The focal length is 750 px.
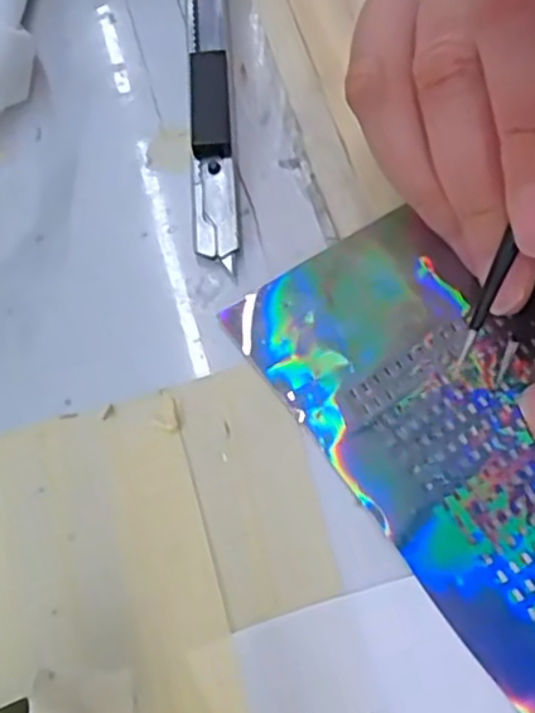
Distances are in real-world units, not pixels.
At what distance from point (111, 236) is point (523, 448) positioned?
0.105 m

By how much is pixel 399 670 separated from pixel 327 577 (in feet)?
0.065

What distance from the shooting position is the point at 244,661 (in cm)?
13.5

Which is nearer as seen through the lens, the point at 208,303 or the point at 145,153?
the point at 208,303

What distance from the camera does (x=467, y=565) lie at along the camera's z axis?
5.63 inches

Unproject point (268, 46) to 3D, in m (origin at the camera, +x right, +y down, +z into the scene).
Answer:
(0.000, -0.085, 0.204)

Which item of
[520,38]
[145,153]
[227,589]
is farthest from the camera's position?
[145,153]

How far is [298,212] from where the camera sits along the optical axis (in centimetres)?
18.2

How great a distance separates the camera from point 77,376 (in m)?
0.164

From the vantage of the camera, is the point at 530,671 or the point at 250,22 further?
the point at 250,22

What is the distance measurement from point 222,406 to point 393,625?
0.053 metres

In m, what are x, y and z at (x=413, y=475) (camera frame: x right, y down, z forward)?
(0.029, 0.023, 0.150)

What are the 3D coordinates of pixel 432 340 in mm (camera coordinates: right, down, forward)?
(35, -4, 163)

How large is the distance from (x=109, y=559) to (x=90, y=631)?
0.043 ft

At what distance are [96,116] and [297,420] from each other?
0.342 ft

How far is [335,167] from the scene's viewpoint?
0.185 metres

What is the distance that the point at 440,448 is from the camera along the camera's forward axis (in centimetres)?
15.3

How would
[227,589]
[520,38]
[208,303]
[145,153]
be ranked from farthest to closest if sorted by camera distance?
[145,153] > [208,303] > [227,589] > [520,38]

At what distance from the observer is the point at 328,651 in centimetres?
13.6

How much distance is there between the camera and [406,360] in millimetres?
161

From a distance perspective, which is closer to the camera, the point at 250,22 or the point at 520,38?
the point at 520,38

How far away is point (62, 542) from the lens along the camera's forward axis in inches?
5.79

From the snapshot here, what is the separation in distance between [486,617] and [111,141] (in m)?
0.143
